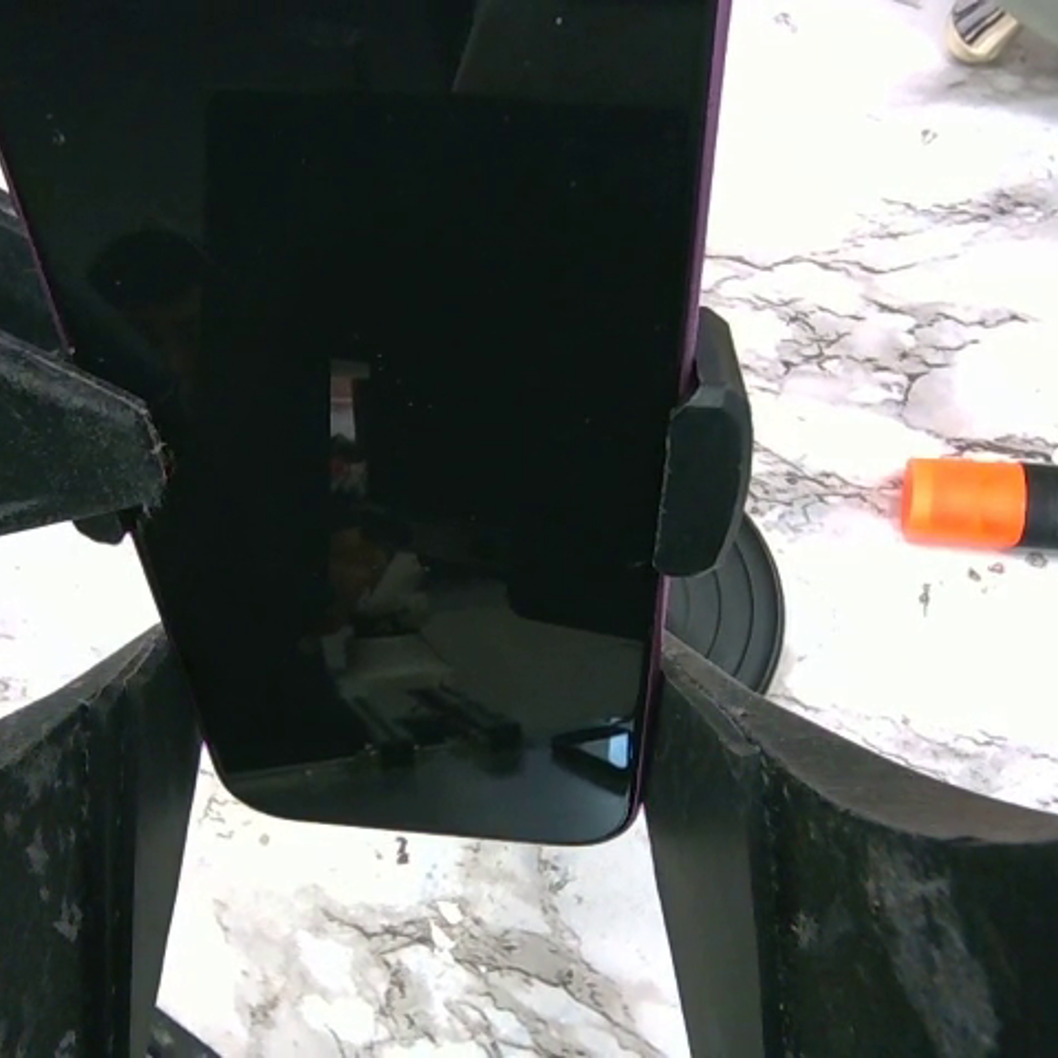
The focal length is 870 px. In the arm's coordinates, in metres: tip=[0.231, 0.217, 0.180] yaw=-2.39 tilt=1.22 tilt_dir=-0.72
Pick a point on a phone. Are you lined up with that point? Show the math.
Phone: pixel (382, 243)
Spot straight below the gripper: (415, 648)
Gap right in the picture ≈ 0.020 m (measured parallel to the ground, though from here the point appears left of the landing spot)
Gap up in the picture ≈ 0.025 m
Picture right, in the arm's axes = (cos(yaw), sin(yaw)) = (cos(-2.39), sin(-2.39)) = (-0.731, -0.683)
Picture up, in the arm's axes = (-sin(yaw), cos(yaw)) = (0.683, -0.731)
Move = gap right × picture right + gap up × picture up = 0.020 × (-0.731, -0.683) + 0.025 × (0.683, -0.731) = (0.002, -0.032) m
Target = tip + move = (0.231, 0.217) + (0.002, -0.032) = (0.233, 0.185) m
Distance to move = √(0.002² + (-0.032)²) = 0.032 m
Lined up (within 0.02 m)? 0.032 ≥ 0.02, so no
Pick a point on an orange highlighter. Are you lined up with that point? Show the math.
Orange highlighter: pixel (959, 501)
Spot straight below the gripper: (415, 648)
Gap right in the picture ≈ 0.134 m
Gap up in the picture ≈ 0.067 m
Picture right, in the arm's axes = (cos(yaw), sin(yaw)) = (cos(-2.39), sin(-2.39)) = (-0.731, -0.683)
Picture up, in the arm's axes = (-sin(yaw), cos(yaw)) = (0.683, -0.731)
Move = gap right × picture right + gap up × picture up = 0.134 × (-0.731, -0.683) + 0.067 × (0.683, -0.731) = (-0.052, -0.140) m
Target = tip + move = (0.231, 0.217) + (-0.052, -0.140) = (0.179, 0.077) m
Distance to move = √((-0.052)² + (-0.140)²) = 0.149 m
Lined up (within 0.02 m)? 0.149 ≥ 0.02, so no
